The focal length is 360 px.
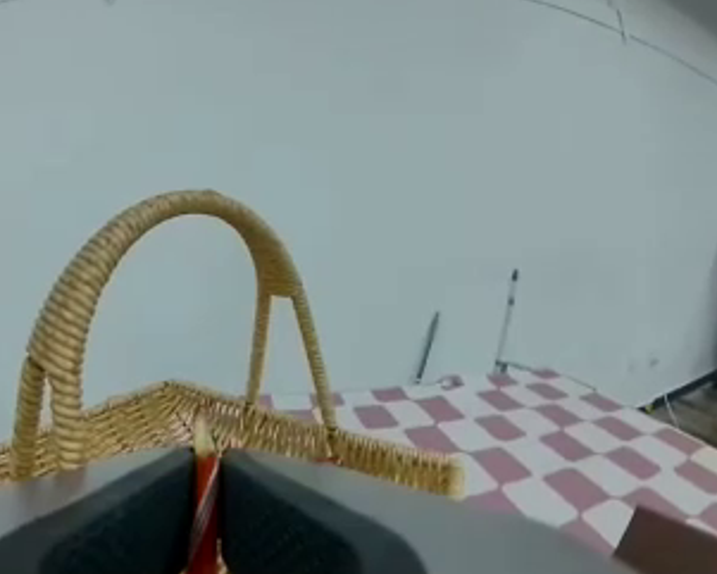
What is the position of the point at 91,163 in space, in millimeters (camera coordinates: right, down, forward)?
(-875, -433, 942)

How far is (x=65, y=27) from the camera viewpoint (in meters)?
0.82

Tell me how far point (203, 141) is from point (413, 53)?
0.88 metres

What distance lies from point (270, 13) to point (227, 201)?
4.479 ft

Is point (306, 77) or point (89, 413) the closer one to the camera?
point (89, 413)

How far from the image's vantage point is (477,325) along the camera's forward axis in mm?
1551

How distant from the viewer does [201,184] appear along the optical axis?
1.09 metres

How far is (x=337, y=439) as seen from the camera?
0.20 meters

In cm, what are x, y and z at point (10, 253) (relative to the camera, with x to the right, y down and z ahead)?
(-121.4, -10.8, 87.3)

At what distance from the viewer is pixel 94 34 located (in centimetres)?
86.7

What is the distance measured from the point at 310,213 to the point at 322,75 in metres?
0.50

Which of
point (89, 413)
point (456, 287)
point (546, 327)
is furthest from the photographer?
point (546, 327)

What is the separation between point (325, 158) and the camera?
122.7 cm

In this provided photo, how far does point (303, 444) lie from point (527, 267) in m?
1.59

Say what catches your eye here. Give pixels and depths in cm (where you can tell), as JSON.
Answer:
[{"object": "brown cup", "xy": [680, 556]}, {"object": "basket", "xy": [346, 453], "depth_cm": 19.8}]

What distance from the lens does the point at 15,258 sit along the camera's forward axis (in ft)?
2.90

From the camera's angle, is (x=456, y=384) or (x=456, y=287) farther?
(x=456, y=287)

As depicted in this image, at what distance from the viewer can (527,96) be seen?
149.9 cm
